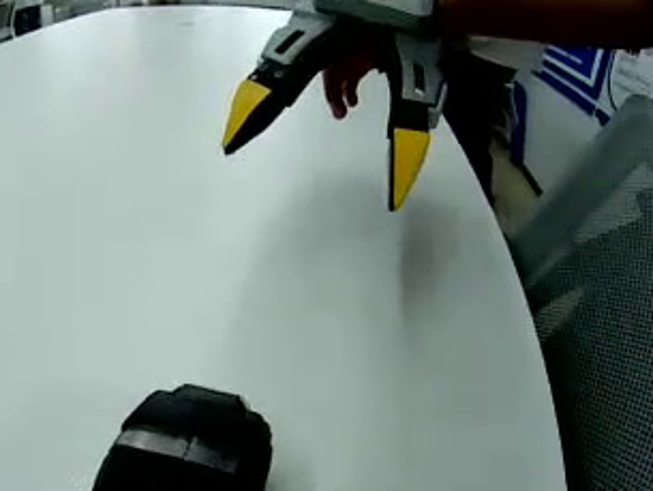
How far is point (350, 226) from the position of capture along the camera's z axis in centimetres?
34.6

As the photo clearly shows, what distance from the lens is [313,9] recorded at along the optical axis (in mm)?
288

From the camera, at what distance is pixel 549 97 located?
2.627m

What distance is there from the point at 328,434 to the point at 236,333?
78mm

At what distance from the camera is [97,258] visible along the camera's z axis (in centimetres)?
28.3

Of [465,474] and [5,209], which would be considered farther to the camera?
[5,209]

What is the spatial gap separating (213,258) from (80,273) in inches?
3.54

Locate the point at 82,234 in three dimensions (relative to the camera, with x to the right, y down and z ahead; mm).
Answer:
(-176, -16, 302)

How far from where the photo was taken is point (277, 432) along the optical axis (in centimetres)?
20.0

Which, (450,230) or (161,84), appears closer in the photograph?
(450,230)

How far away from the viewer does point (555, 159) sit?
2.429 meters

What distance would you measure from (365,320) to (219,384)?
97 mm

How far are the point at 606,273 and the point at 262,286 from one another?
264 millimetres

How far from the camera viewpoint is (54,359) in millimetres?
211

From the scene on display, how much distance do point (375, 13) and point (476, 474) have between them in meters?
0.273

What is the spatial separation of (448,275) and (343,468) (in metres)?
0.172

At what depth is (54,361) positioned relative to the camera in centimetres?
21.0

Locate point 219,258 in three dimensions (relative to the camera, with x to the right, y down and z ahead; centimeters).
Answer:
(-7.0, 0.8, 29.6)

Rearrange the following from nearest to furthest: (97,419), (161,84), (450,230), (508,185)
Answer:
(97,419) < (450,230) < (161,84) < (508,185)

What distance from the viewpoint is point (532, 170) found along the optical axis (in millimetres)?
2653

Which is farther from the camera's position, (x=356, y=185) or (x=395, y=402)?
(x=356, y=185)

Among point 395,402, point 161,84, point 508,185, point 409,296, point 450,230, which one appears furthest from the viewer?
point 508,185

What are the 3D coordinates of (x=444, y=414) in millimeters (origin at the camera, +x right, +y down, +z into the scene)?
(65, 85, 223)
